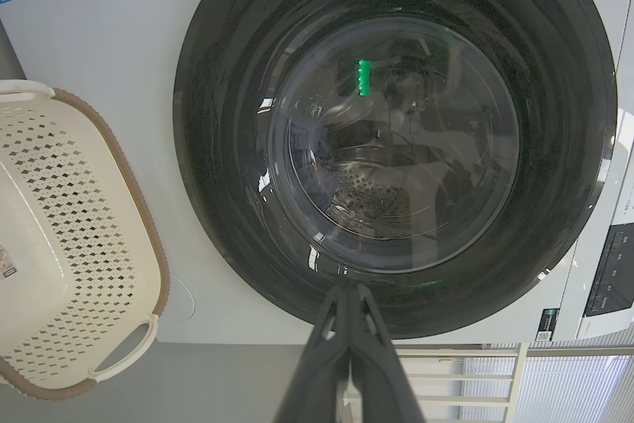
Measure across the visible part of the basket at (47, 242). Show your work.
Actual size ≈ 29.6 cm
Edge pixels: (47, 86), (47, 399)
Size in the image = 399 − 86 = 313 px
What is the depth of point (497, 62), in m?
0.32
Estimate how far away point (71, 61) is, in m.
0.37
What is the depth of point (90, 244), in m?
0.44
